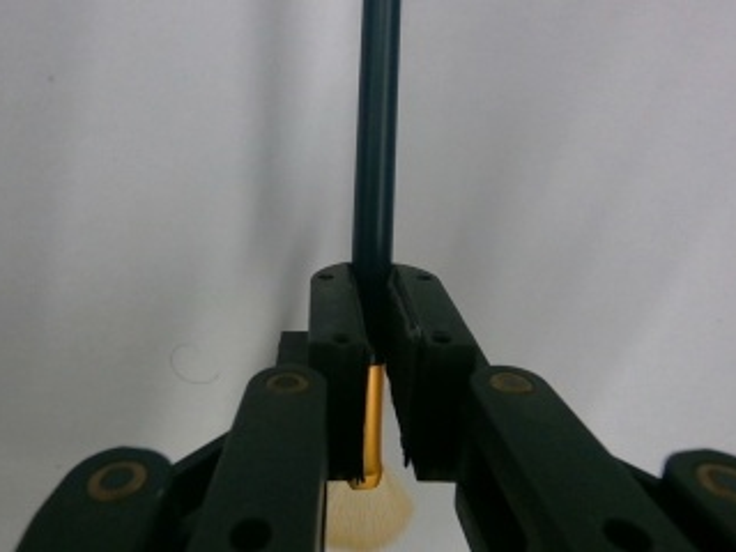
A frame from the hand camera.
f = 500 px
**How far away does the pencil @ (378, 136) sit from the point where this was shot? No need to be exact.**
81 millimetres

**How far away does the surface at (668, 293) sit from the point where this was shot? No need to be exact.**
167 millimetres

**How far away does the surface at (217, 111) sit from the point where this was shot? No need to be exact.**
114 millimetres

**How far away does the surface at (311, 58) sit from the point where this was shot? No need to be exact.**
115 millimetres

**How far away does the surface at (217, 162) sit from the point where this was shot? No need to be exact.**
119 millimetres

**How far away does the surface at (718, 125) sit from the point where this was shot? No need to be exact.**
148 millimetres

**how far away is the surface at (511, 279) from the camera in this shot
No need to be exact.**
151 millimetres

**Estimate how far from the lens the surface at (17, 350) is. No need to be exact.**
124 millimetres

